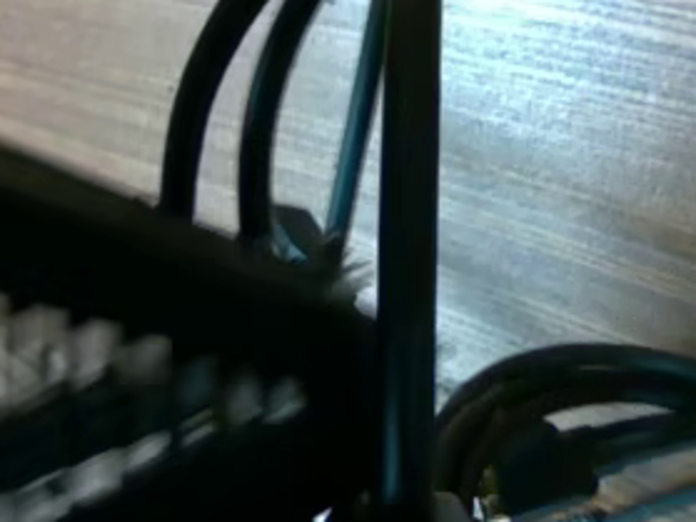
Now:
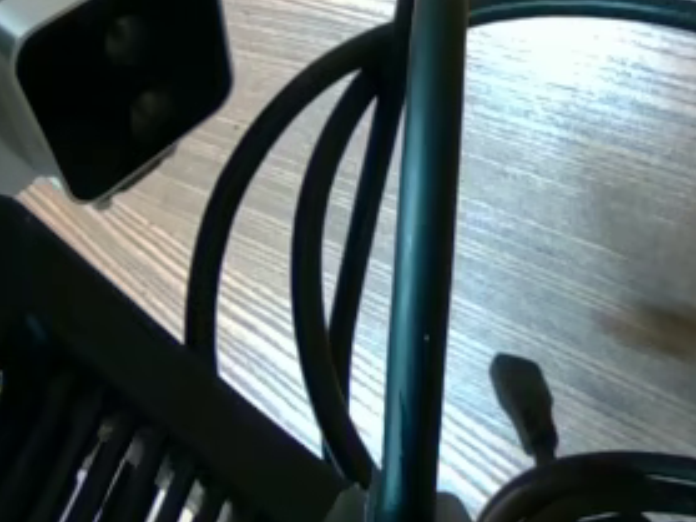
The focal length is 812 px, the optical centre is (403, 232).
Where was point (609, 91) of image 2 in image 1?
[596, 25]
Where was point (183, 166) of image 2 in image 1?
[116, 138]
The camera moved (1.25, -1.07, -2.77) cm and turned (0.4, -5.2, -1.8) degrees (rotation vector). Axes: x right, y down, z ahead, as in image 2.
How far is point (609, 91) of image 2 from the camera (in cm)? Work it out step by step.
Match in image 1: (596, 25)
Lens distortion: small
Corrected for the turn = (596, 25) rotated by (-0.4, 5.2, 1.8) degrees = (682, 33)
Disparity in x = 682 - 609 = 73 px
Pixels from centre = 682 - 403 = 279 px
Depth = (focal length * move right - pixels from centre * move ahead) / disparity = (812 * 1.25 - 279 * (-2.77)) / 73 = (1015 - (-772.83)) / 73 = 1787.83 / 73 = 24.5 cm
